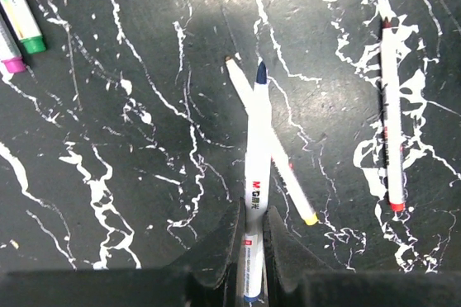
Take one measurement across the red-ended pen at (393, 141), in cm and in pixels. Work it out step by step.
Physical size ~ 13.2 cm
Opposite edges: (387, 19), (397, 210)
Apparent size = sqrt((397 - 387)**2 + (210 - 19)**2) = 191 px
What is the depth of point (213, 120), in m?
0.21
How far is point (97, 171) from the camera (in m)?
0.21
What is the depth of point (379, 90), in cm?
21.1
